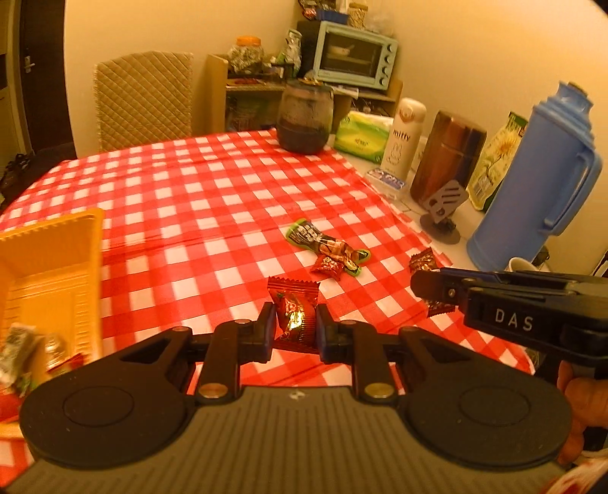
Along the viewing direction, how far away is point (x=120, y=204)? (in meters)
0.413 meters.
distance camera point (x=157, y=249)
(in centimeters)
35.2 centimeters.
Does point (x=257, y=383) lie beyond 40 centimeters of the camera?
No.
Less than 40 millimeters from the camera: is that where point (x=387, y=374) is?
No.
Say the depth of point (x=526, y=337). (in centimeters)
8.4 centimeters.
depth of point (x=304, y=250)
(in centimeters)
39.6 centimeters.
